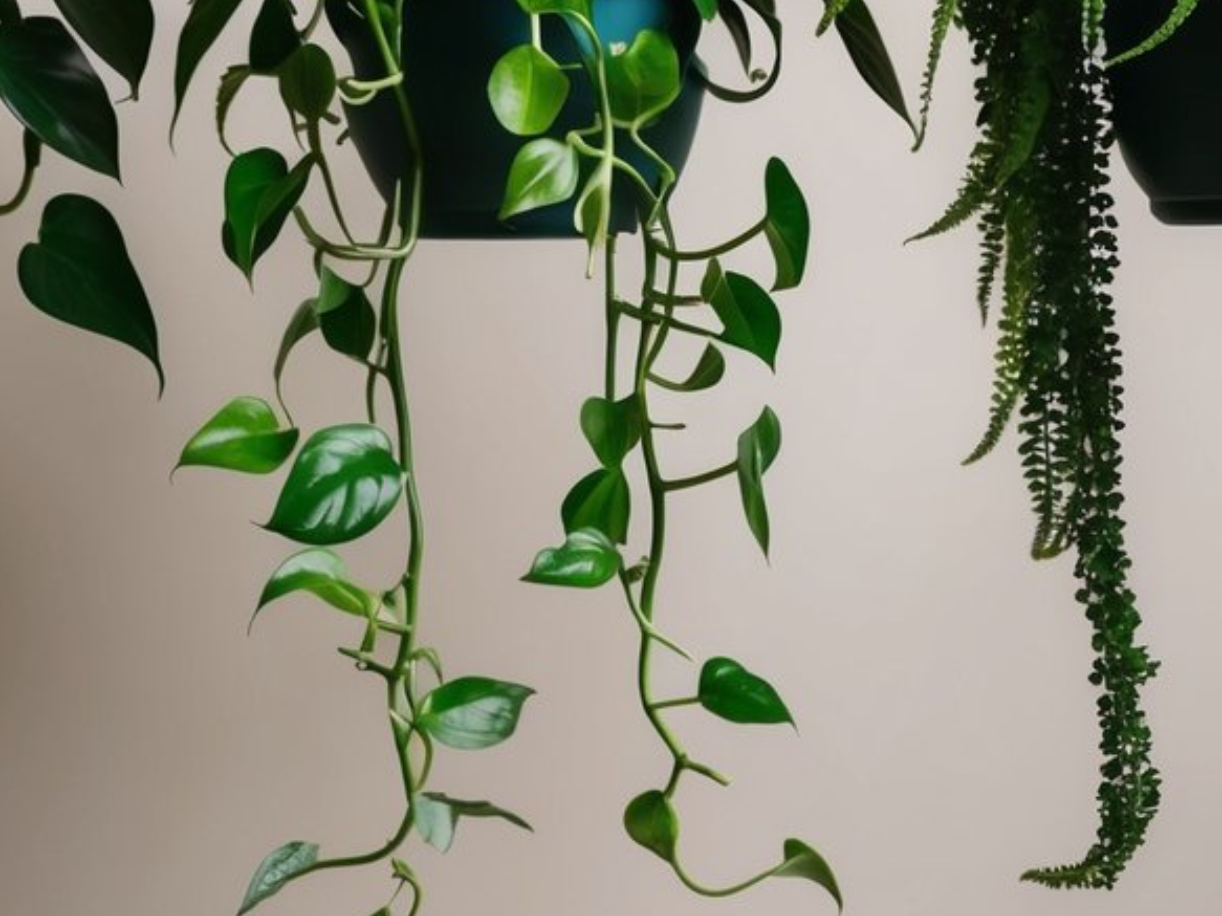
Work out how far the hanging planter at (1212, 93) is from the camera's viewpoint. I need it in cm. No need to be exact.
162 centimetres

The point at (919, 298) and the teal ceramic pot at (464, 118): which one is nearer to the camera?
the teal ceramic pot at (464, 118)

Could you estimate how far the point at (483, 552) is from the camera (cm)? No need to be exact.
209 centimetres

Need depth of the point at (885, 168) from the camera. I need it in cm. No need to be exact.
215 centimetres

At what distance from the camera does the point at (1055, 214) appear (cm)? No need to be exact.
168 centimetres

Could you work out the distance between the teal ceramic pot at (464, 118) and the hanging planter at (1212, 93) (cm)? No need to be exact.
39 centimetres

